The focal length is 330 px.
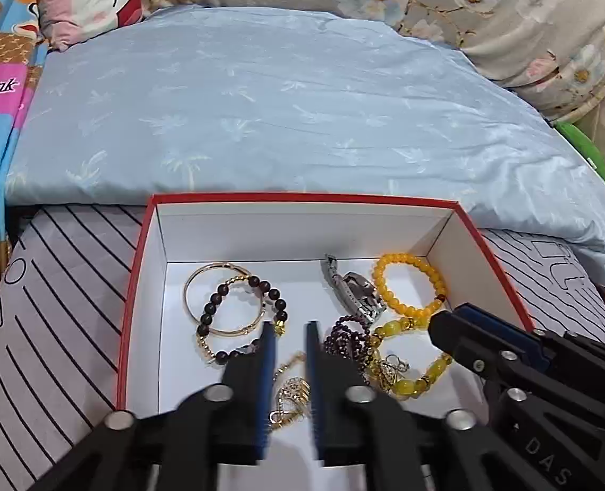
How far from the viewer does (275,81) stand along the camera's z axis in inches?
16.14

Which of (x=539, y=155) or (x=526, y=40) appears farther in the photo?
(x=526, y=40)

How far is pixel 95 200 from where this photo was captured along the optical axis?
0.232 metres

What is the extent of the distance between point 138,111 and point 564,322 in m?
0.506

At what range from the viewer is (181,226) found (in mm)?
205

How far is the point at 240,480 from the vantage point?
0.140 m

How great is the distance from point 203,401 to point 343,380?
0.039m

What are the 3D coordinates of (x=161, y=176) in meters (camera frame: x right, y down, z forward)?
(-0.111, -0.055, 0.238)

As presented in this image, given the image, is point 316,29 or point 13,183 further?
point 316,29

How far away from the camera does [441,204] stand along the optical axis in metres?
0.238

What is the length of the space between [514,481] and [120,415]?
0.092 meters

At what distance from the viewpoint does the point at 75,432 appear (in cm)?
13.0

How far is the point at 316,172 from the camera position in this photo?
273mm

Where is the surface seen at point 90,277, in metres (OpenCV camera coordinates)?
(-0.154, 0.024, 0.201)

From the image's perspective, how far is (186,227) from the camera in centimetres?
20.6

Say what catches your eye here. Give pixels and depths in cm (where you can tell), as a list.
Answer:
- dark bead bracelet (210,310)
- gold bangle (194,283)
- striped sheet (67,283): 19.2 cm
- pale blue quilt (290,113): 34.6 cm
- red-rimmed white box (141,273): 15.5 cm
- gold chain (290,395)

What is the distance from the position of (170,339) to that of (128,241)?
9.3cm

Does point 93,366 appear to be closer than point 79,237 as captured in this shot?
Yes
